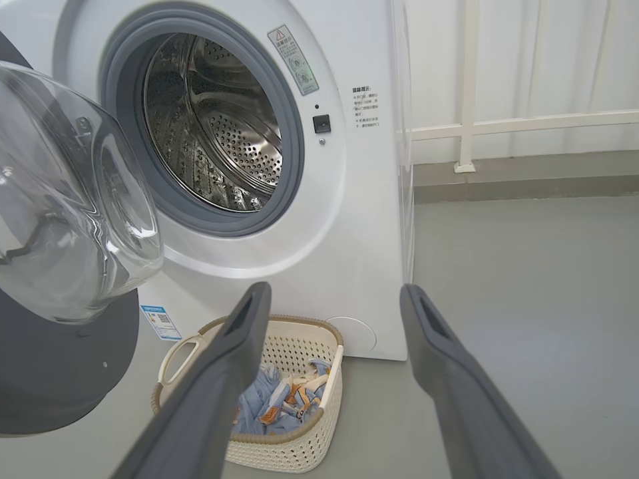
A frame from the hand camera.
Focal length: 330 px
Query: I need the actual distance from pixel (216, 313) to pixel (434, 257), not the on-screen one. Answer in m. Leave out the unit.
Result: 0.593
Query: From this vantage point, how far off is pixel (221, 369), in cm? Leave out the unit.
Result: 6.8
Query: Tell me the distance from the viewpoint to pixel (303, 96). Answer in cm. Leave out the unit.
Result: 41.3
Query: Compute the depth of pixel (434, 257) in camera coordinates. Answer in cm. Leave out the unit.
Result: 91.6
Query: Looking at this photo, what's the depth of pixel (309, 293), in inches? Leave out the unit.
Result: 22.5
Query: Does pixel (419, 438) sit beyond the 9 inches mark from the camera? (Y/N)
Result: Y
